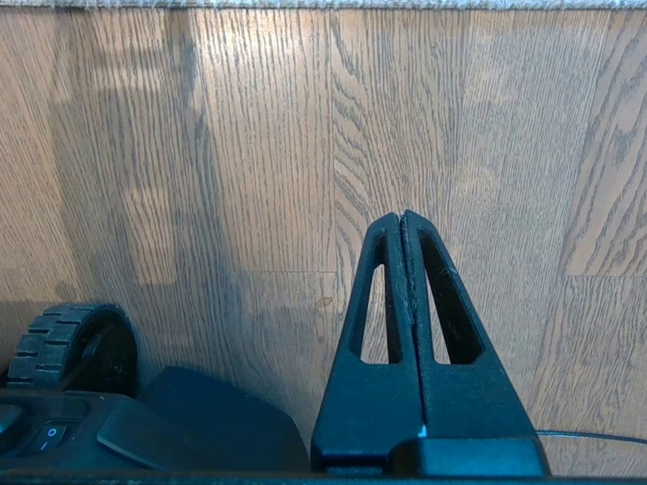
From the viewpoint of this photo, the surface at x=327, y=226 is 48cm away.
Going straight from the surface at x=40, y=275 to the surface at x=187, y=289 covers 17cm.
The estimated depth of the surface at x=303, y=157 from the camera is 45cm.
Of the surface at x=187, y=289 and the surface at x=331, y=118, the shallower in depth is the surface at x=331, y=118.
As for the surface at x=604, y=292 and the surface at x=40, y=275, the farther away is the surface at x=40, y=275.
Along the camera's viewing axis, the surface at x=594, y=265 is 45cm out.
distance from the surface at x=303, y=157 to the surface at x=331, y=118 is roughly 5cm
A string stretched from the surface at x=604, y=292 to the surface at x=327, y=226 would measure 32cm.
